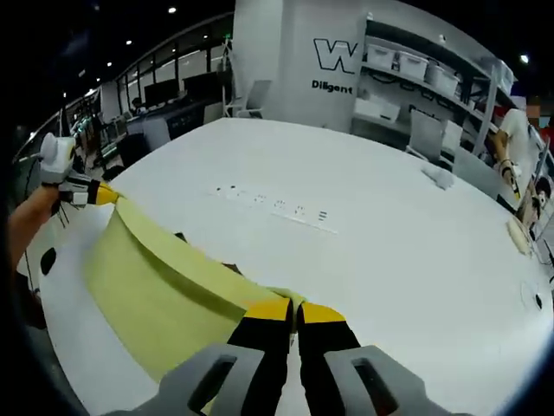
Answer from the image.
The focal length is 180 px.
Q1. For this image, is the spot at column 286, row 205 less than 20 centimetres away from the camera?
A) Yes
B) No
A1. B) No

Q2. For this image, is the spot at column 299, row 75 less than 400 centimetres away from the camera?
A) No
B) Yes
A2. B) Yes

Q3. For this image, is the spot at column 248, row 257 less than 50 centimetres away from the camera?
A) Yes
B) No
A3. A) Yes

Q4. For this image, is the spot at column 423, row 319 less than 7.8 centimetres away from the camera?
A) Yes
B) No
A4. B) No

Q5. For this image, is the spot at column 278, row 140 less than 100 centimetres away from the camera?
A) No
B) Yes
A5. B) Yes

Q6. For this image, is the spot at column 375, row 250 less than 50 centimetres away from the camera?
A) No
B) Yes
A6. B) Yes

